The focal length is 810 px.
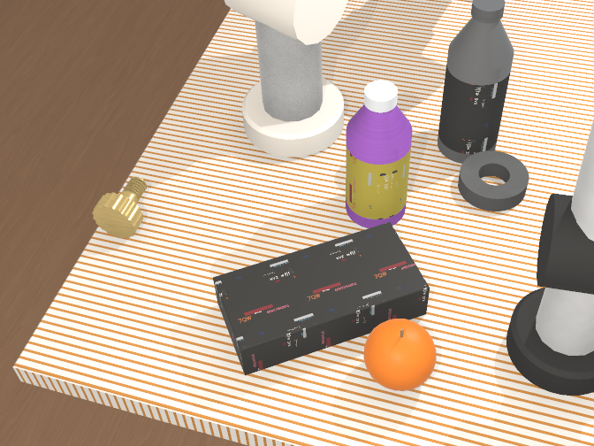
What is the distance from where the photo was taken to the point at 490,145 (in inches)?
34.50

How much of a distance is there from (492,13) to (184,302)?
1.311 ft

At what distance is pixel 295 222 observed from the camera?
843mm

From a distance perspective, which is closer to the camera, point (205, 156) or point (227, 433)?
point (227, 433)

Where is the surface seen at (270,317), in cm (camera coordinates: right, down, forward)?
(-2.3, 8.3, 71.4)

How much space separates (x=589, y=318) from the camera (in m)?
0.645

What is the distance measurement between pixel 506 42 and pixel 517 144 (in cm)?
14.9

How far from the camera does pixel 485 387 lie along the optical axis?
0.710 m

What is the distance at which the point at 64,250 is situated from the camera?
175.9 centimetres

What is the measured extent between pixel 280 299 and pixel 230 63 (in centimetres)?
40.7

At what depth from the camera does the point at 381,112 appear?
0.738 metres

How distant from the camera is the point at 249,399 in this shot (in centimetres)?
71.0

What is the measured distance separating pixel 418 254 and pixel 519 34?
386 millimetres

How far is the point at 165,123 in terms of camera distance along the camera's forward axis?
3.129 feet

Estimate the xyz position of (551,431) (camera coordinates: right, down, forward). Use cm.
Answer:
(21.1, 17.3, 68.0)

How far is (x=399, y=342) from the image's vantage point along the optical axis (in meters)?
0.676

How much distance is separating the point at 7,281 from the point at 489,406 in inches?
50.32

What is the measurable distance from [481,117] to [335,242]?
21.1 centimetres

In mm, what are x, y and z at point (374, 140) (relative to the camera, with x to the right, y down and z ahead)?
(71, -76, 748)
